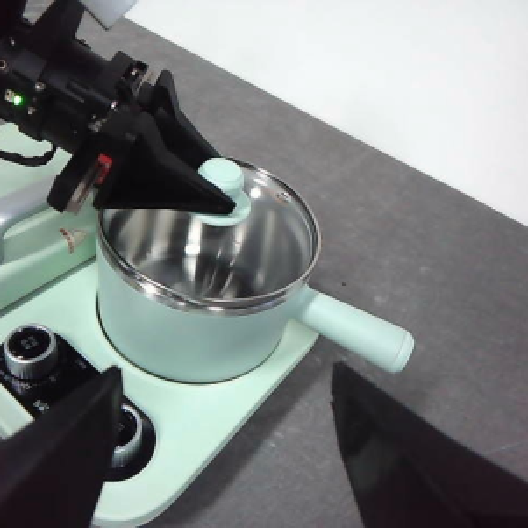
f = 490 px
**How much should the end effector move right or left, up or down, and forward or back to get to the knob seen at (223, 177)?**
Left by 2 mm / up by 6 mm / forward by 219 mm.

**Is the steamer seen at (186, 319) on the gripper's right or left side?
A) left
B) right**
A

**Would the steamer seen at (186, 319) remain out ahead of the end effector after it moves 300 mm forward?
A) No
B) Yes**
A

